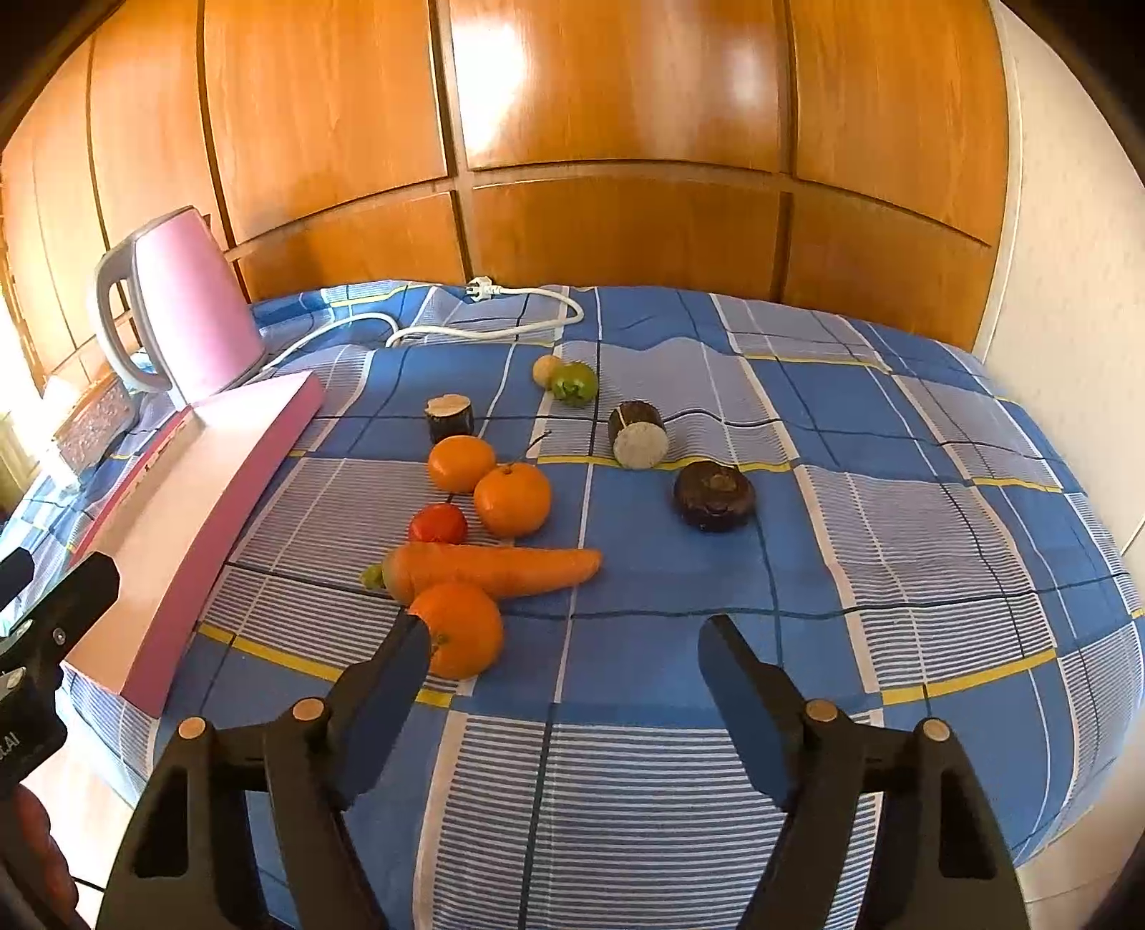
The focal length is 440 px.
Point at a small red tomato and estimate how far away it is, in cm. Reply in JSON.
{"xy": [439, 521], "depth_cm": 20.8}
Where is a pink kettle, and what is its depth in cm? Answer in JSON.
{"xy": [208, 328], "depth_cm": 33.8}
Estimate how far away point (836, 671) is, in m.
0.152
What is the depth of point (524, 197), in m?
0.420
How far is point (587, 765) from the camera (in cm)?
13.7
